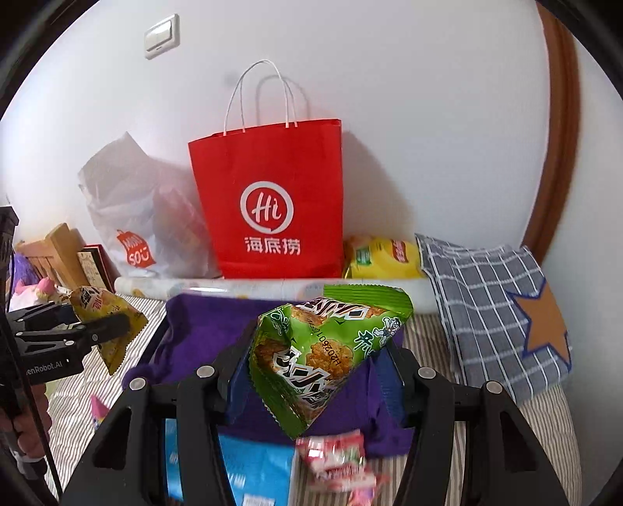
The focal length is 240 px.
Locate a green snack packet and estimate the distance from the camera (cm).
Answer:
[323, 350], 8.9 cm

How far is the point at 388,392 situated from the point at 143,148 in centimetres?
58.1

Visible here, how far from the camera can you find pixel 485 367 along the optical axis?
228 mm

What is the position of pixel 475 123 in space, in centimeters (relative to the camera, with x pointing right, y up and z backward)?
(28.0, 24.8, -29.9)

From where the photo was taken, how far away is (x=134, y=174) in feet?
0.956

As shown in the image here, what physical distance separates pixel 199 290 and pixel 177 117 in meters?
0.333

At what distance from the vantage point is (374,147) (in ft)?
1.193

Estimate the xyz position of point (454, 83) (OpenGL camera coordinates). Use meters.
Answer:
(0.228, 0.300, -0.263)

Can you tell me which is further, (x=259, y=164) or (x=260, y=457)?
(x=259, y=164)

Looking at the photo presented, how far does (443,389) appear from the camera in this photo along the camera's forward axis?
6.1 centimetres

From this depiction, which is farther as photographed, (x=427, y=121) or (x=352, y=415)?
(x=427, y=121)

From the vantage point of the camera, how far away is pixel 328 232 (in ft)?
1.134

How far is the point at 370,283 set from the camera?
0.364 metres

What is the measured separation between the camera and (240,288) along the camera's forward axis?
1.196 feet

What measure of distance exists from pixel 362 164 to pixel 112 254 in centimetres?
55.8

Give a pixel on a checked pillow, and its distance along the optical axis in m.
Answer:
(491, 308), 0.301 m

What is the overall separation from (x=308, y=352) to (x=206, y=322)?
0.315 meters

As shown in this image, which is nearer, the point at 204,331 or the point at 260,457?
the point at 260,457

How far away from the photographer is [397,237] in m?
0.464

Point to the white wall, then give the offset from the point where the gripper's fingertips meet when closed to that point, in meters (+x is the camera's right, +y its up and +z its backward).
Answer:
[409, 116], offset (0.151, 0.280, -0.190)
